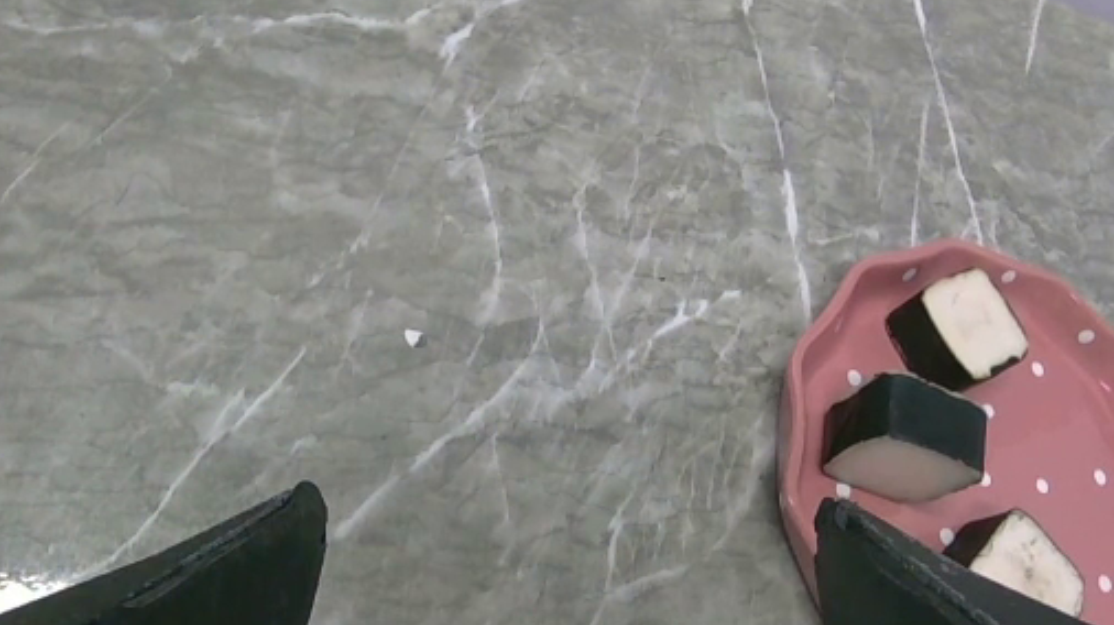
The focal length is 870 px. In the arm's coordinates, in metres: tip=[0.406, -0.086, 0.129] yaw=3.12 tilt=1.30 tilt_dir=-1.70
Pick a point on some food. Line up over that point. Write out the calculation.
Food: at (903, 439)
Where the gripper would land: (434, 613)
Offset right in the picture ~ 0.130 m
Offset up in the picture ~ 0.054 m
Picture right, in the arm's axes = (cos(yaw), sin(yaw)) = (cos(3.12), sin(3.12)) = (-1.000, 0.022)
Picture up, in the arm's axes = (-sin(yaw), cos(yaw)) = (-0.022, -1.000)
Move = offset right * picture right + offset up * picture up = 0.130 * (-1.000, 0.022) + 0.054 * (-0.022, -1.000) = (-0.131, -0.051) m
Goal = tip + move = (0.406, -0.086) + (-0.131, -0.051) = (0.275, -0.137) m
Distance to move = sqrt((-0.131)**2 + (-0.051)**2) = 0.141 m
Already lined up (within 0.02 m)? 0.141 >= 0.02, so no
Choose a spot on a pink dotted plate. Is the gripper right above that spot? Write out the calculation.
Pink dotted plate: at (1090, 454)
Where the gripper would land: (434, 613)
Offset right in the picture ~ 0.256 m
Offset up in the picture ~ 0.080 m
Picture right, in the arm's axes = (cos(yaw), sin(yaw)) = (cos(3.12), sin(3.12)) = (-1.000, 0.022)
Picture up, in the arm's axes = (-sin(yaw), cos(yaw)) = (-0.022, -1.000)
Move = offset right * picture right + offset up * picture up = 0.256 * (-1.000, 0.022) + 0.080 * (-0.022, -1.000) = (-0.258, -0.074) m
Goal = tip + move = (0.406, -0.086) + (-0.258, -0.074) = (0.148, -0.160) m
Distance to move = sqrt((-0.258)**2 + (-0.074)**2) = 0.268 m
Lined up (within 0.02 m)? 0.268 >= 0.02, so no
